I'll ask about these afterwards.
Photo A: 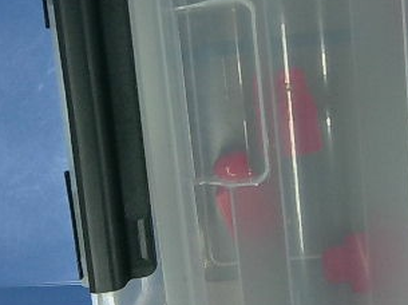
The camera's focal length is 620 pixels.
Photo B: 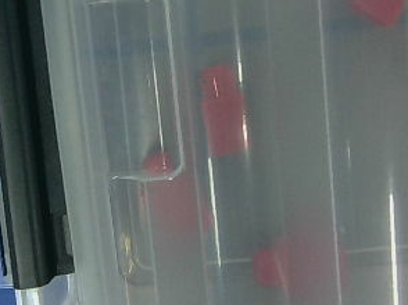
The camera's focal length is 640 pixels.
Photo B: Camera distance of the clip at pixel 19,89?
0.267 meters
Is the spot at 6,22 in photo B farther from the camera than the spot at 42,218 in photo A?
nope
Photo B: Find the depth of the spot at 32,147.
0.274 meters
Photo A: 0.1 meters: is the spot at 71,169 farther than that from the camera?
yep
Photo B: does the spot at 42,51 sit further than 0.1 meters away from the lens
yep
